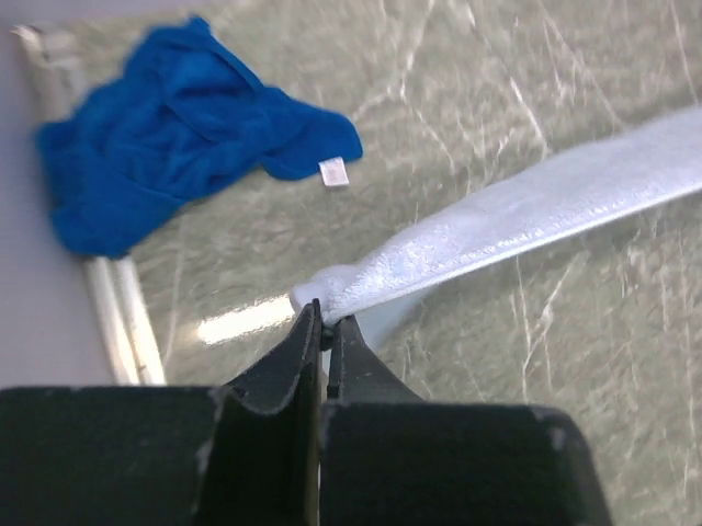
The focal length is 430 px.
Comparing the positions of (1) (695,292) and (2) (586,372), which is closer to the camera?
(2) (586,372)

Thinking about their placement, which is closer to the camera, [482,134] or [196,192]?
[196,192]

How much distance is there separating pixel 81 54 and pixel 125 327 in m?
0.286

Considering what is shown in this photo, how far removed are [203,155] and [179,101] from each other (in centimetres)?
5.7

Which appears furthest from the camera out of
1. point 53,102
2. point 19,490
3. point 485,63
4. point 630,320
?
point 485,63

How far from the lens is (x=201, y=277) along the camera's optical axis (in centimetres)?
41.3

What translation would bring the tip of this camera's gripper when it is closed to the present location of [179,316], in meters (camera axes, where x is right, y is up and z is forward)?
(-0.154, -0.030, 0.254)

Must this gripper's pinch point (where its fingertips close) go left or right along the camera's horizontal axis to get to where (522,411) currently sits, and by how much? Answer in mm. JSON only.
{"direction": "right", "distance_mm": 19}

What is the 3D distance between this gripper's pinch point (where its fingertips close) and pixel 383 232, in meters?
0.309

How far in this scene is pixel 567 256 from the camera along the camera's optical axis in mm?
482

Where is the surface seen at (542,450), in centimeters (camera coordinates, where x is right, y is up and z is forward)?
(1.4, -1.4, 3.1)

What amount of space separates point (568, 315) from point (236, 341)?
13.95 inches

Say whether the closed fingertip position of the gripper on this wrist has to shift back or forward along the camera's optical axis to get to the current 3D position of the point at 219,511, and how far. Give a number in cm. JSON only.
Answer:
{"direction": "back", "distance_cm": 11.4}

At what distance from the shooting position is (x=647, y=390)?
0.469 metres

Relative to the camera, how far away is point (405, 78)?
49.1 centimetres

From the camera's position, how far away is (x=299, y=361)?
9.5cm

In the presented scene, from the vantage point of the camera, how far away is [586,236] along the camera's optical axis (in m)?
0.492

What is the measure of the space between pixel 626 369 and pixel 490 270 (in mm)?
189

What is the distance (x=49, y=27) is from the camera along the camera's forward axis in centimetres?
44.4

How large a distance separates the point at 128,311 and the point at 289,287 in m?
0.155

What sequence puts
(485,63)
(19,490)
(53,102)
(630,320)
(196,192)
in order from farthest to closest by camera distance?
(485,63)
(630,320)
(53,102)
(196,192)
(19,490)

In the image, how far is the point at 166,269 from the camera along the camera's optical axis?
0.409m

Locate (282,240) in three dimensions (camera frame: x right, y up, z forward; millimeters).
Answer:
(-67, 25, 432)

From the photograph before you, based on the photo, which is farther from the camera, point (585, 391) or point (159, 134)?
point (585, 391)

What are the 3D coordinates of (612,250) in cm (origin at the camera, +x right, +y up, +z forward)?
(30.5, 1.8, 49.4)

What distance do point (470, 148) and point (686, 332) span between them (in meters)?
0.328

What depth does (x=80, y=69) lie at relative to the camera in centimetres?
43.7
